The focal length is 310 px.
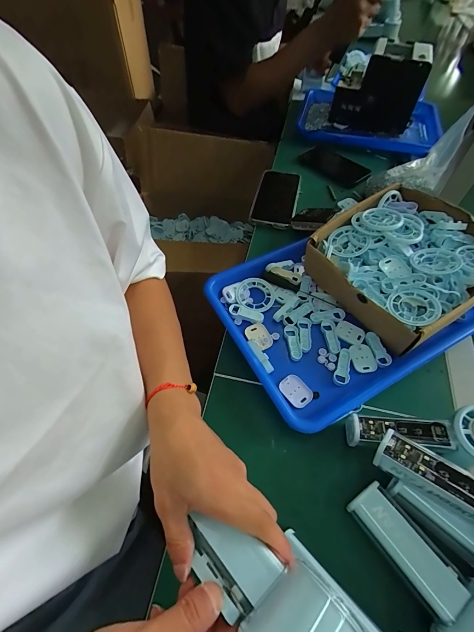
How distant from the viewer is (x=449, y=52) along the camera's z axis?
4.481 feet

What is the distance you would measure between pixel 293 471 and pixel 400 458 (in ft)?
0.363

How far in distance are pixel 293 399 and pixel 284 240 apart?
0.978 ft

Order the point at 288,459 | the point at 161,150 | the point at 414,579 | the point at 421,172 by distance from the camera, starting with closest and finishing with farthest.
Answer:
the point at 414,579, the point at 288,459, the point at 421,172, the point at 161,150

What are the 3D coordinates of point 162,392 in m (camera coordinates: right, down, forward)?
(-0.067, 0.069, 0.277)

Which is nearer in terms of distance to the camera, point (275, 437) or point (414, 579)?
point (414, 579)

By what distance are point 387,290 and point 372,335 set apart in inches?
2.62

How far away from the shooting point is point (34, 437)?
19.6cm

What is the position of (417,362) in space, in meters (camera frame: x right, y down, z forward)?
(0.220, 0.057, 0.375)

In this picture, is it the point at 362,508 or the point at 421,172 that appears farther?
the point at 421,172

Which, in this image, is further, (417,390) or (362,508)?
(417,390)

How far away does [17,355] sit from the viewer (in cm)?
17.5

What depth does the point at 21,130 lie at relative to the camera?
15.7 centimetres

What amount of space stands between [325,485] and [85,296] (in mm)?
294

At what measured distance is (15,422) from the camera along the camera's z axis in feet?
0.600

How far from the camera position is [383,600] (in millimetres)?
277

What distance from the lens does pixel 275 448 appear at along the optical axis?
350 mm

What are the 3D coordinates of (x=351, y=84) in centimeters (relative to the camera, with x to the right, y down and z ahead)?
(26.3, -53.0, 70.7)

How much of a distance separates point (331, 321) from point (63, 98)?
369 millimetres

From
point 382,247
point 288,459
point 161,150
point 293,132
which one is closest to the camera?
point 288,459

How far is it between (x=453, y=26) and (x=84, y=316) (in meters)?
1.821

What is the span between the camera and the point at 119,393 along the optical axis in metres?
0.253

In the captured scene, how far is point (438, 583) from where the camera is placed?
25.7cm
